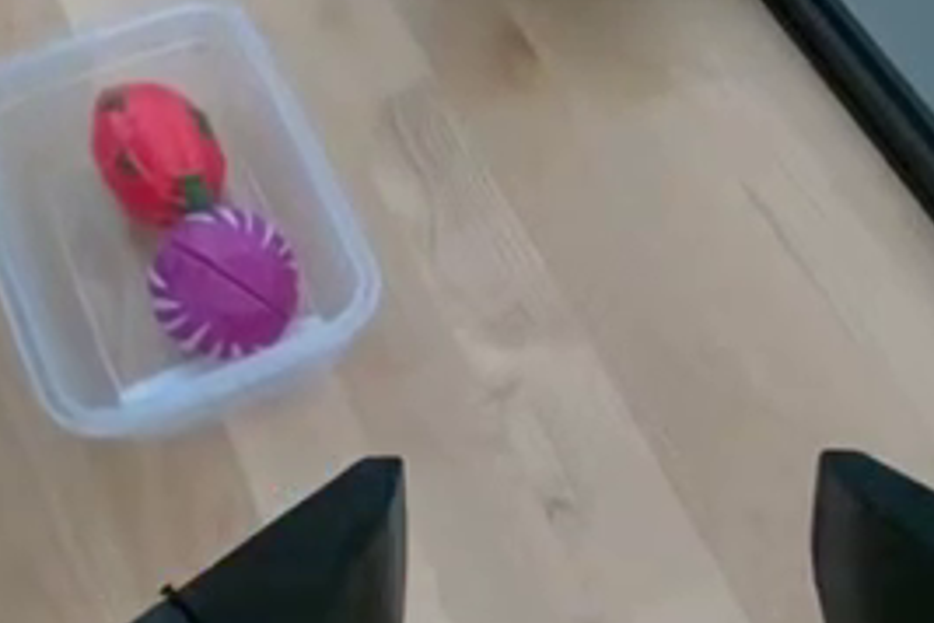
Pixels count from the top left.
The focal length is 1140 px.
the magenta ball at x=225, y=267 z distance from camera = 0.401 metres
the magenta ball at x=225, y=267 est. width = 0.053 metres
